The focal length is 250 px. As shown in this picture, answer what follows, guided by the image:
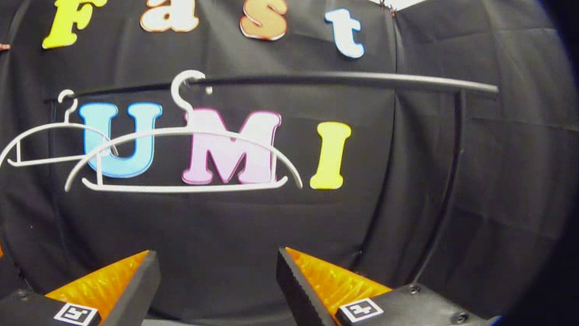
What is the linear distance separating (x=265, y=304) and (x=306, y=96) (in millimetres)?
1116

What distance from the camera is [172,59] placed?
2.418 feet

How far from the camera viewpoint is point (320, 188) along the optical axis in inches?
41.38

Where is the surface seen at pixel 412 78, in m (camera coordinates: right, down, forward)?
(0.157, -0.106, 0.258)

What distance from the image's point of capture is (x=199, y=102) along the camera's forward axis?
805mm

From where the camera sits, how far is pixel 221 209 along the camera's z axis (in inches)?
35.15

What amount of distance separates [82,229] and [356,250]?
128.9 centimetres

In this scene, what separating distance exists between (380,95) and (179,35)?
3.049 ft

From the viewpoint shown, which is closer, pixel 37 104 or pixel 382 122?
pixel 37 104

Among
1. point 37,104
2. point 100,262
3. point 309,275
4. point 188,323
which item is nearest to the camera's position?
point 309,275

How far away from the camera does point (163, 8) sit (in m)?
0.683

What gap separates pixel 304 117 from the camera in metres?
0.965

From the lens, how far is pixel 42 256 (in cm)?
61.7

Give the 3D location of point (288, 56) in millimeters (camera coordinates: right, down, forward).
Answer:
(18, -467, 897)

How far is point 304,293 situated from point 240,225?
87.2 centimetres

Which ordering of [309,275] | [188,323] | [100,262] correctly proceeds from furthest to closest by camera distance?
[188,323] → [100,262] → [309,275]

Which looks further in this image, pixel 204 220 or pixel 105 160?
pixel 204 220

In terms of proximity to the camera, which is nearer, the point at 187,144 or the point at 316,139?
the point at 187,144

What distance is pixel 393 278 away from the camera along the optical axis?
110.6 cm

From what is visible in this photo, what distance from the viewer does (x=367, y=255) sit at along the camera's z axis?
121.1 cm

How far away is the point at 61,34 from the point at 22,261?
1.216 m

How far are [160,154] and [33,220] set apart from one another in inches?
27.93

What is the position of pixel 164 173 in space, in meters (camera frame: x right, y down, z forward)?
(-0.441, 0.049, 0.796)
